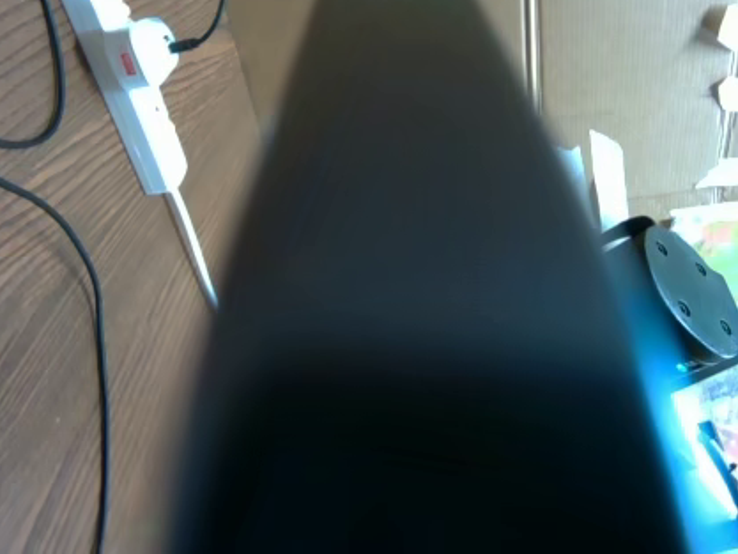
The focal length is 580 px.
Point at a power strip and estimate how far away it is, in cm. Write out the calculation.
Location: (133, 61)
Edge pixels: (97, 81), (169, 50)
Size in pixels = sqrt((169 - 97)^2 + (81 - 50)^2) = 78 px
Physical size ≈ 6.4 cm
Distance from the camera = focal length * physical size / size in pixels = 580 * 6.4 / 78 = 47.6 cm
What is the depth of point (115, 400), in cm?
44.7
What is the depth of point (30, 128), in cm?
39.1
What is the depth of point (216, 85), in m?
0.75
